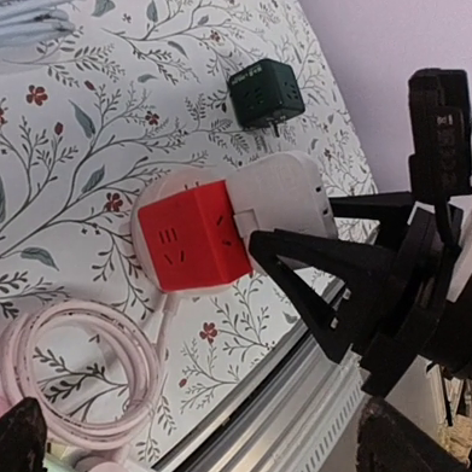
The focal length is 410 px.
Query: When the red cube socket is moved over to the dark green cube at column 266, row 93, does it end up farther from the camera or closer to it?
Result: Farther.
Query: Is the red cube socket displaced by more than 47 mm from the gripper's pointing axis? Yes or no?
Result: No.
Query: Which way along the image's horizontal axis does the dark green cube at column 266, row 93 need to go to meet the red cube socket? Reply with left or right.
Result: Left.
